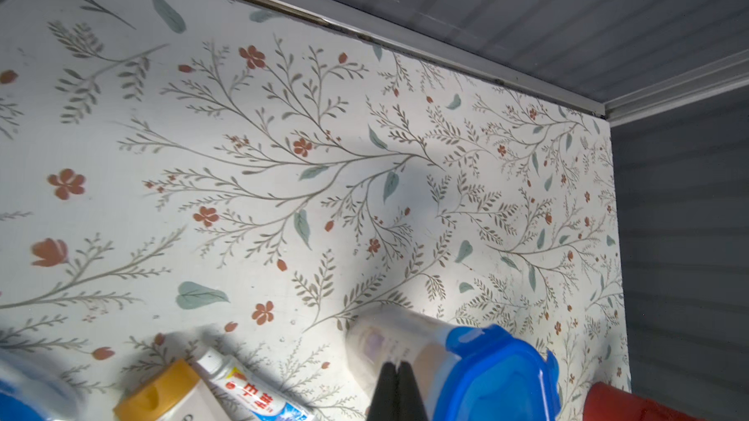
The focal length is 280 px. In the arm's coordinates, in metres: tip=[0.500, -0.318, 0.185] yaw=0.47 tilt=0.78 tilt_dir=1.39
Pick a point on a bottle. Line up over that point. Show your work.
Bottle: pixel (174, 419)
Where the gripper would land: (293, 305)
Error right in the image ≈ -0.073 m
Error up in the image ≈ -0.056 m
Image right, in the arm's axes = (cos(yaw), sin(yaw)) = (cos(0.47), sin(0.47)) = (0.892, 0.453)
Image up, in the arm's axes = (-sin(yaw), cos(yaw)) = (-0.453, 0.892)
Move = error right * image right + error up * image up = -0.073 * (0.892, 0.453) + (-0.056) * (-0.453, 0.892) = (-0.040, -0.083) m
Target = tip + move = (0.500, -0.318) + (-0.040, -0.083) = (0.460, -0.401) m
Distance to move = sqrt((-0.040)^2 + (-0.083)^2) = 0.092 m
Lined up to begin with (within 0.02 m)? 0.092 >= 0.02, so no
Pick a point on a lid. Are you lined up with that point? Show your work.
Lid: pixel (517, 410)
Where the gripper would land: (293, 305)
Error right in the image ≈ 0.091 m
Error up in the image ≈ -0.041 m
Image right, in the arm's axes = (cos(yaw), sin(yaw)) = (cos(0.47), sin(0.47)) = (0.892, 0.453)
Image up, in the arm's axes = (-sin(yaw), cos(yaw)) = (-0.453, 0.892)
Move = error right * image right + error up * image up = 0.091 * (0.892, 0.453) + (-0.041) * (-0.453, 0.892) = (0.100, 0.005) m
Target = tip + move = (0.500, -0.318) + (0.100, 0.005) = (0.600, -0.313) m
Distance to move = sqrt(0.100^2 + 0.005^2) = 0.100 m
Lined up (within 0.02 m)? 0.100 >= 0.02, so no
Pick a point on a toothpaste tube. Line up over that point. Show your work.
Toothpaste tube: pixel (287, 419)
Where the gripper would land: (293, 305)
Error right in the image ≈ -0.003 m
Error up in the image ≈ -0.080 m
Image right, in the arm's axes = (cos(yaw), sin(yaw)) = (cos(0.47), sin(0.47)) = (0.892, 0.453)
Image up, in the arm's axes = (-sin(yaw), cos(yaw)) = (-0.453, 0.892)
Move = error right * image right + error up * image up = -0.003 * (0.892, 0.453) + (-0.080) * (-0.453, 0.892) = (0.034, -0.073) m
Target = tip + move = (0.500, -0.318) + (0.034, -0.073) = (0.534, -0.391) m
Distance to move = sqrt(0.034^2 + (-0.073)^2) = 0.081 m
Lined up to begin with (within 0.02 m)? 0.081 >= 0.02, so no
